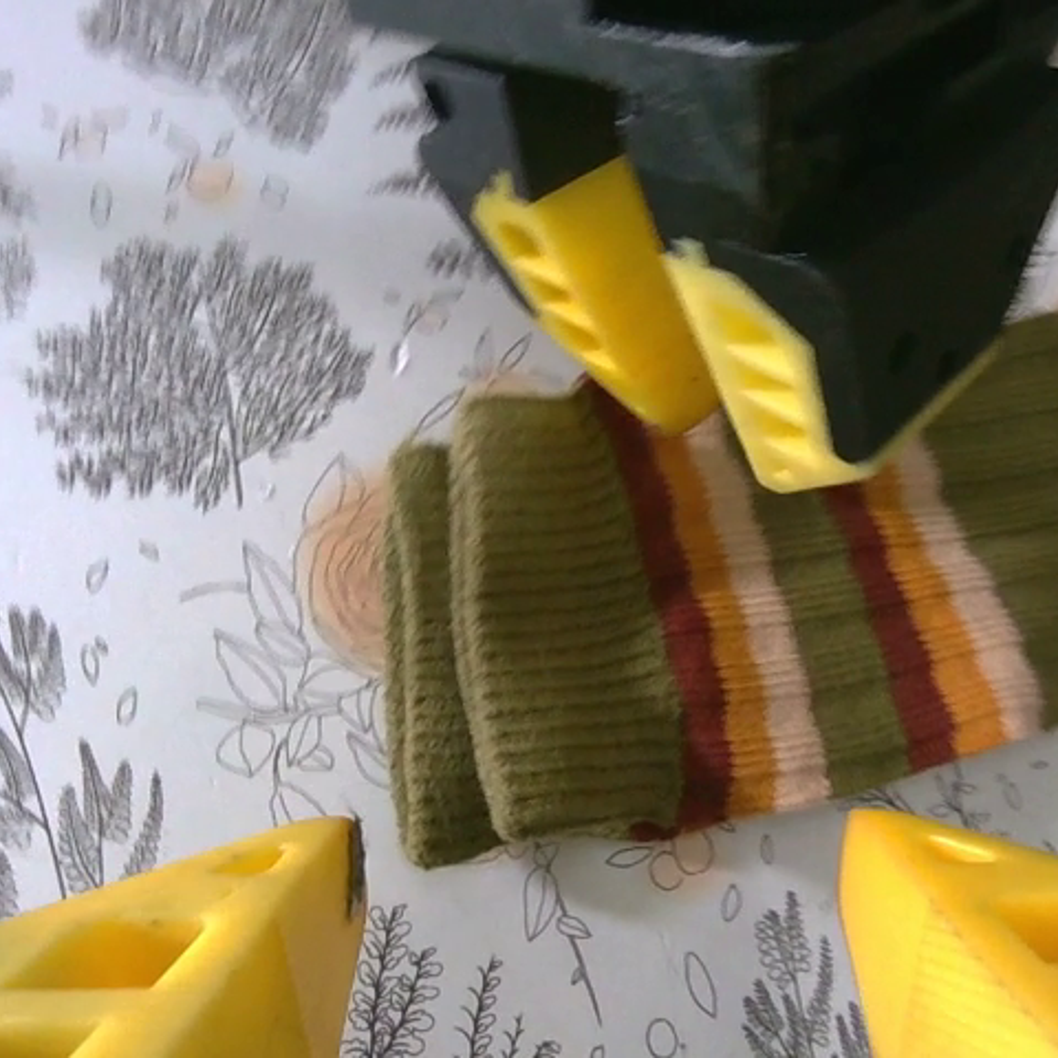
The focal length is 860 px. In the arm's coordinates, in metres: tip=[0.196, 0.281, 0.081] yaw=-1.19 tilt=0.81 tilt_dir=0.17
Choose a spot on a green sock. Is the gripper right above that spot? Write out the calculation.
Green sock: pixel (807, 596)
Going straight down, the gripper lands at: (541, 852)
Error right in the image ≈ 0.054 m
Error up in the image ≈ 0.046 m
Image right, in the arm's axes = (cos(yaw), sin(yaw)) = (cos(-1.19), sin(-1.19)) = (0.372, -0.928)
Image up, in the arm's axes = (-sin(yaw), cos(yaw)) = (0.928, 0.372)
Move = error right · image right + error up · image up = 0.054 · (0.372, -0.928) + 0.046 · (0.928, 0.372) = (0.063, -0.033) m
New position = tip + move = (0.196, 0.281) + (0.063, -0.033) = (0.259, 0.248) m
Distance to move = √(0.063² + (-0.033)²) = 0.071 m
Lined up (within 0.02 m)? 0.071 ≥ 0.02, so no
